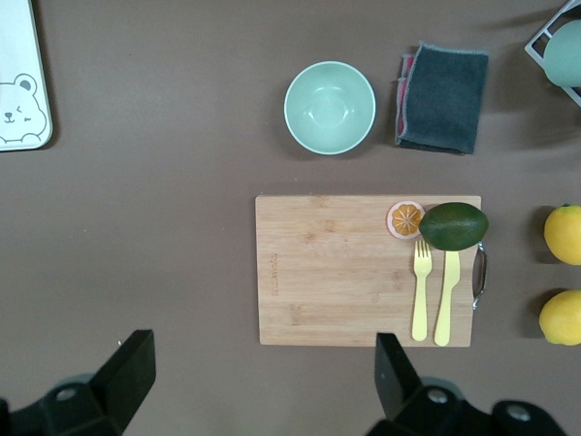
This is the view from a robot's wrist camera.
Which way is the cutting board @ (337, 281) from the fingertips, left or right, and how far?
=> 81 mm right.
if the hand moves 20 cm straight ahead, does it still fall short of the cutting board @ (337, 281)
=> Yes.
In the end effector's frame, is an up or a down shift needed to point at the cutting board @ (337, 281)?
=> Down.
